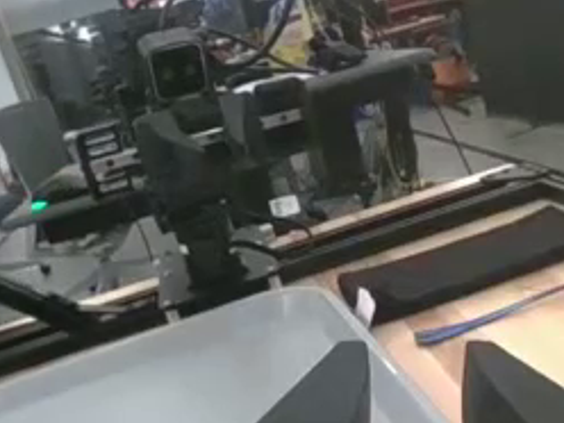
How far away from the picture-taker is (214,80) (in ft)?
2.030

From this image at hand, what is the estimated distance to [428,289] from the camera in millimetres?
638

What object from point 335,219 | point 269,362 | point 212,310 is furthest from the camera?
point 335,219

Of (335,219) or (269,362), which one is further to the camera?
(335,219)

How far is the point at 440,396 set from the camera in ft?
1.559

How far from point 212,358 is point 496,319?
24.5 centimetres

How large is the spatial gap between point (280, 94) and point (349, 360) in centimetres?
49.8

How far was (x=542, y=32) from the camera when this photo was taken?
3882mm

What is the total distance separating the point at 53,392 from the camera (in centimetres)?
67.0

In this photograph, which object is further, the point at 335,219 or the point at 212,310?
the point at 335,219

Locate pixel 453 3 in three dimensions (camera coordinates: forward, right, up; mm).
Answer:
(4362, 1029, 1235)

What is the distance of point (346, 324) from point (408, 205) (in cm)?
30.4

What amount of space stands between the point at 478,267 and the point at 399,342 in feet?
0.447

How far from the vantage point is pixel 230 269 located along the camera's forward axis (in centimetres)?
78.1

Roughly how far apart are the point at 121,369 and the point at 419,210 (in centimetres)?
38.2

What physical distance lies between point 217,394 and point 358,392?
505 mm

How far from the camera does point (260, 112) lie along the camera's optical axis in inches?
22.48

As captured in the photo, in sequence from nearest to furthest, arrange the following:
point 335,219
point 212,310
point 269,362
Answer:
point 269,362
point 212,310
point 335,219

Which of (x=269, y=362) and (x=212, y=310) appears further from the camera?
(x=212, y=310)

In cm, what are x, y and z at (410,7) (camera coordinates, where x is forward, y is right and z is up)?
(434.8, 76.7, 119.7)

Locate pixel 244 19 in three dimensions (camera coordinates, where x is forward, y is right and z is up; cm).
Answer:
(128.9, -6.1, 32.8)

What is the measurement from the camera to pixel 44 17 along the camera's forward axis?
173.10 inches

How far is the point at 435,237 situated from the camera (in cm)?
78.4
